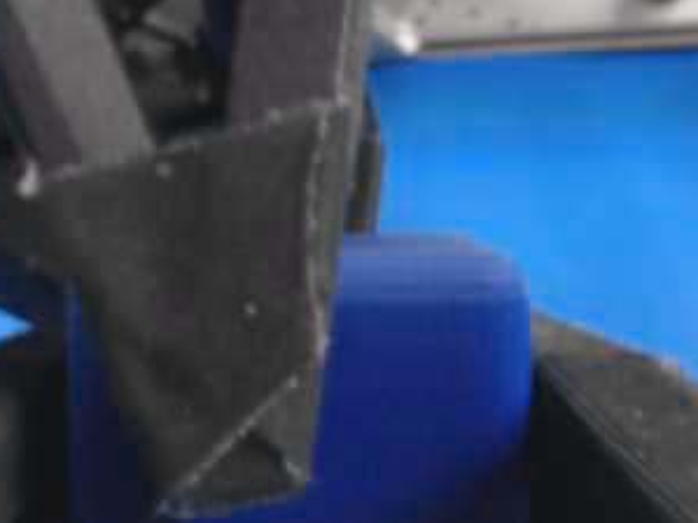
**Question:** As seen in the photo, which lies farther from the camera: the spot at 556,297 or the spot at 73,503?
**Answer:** spot at 556,297

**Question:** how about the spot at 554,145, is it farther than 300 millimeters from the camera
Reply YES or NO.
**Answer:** YES

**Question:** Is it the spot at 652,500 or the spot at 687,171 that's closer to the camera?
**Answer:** spot at 652,500

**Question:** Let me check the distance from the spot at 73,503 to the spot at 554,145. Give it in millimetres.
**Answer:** 520

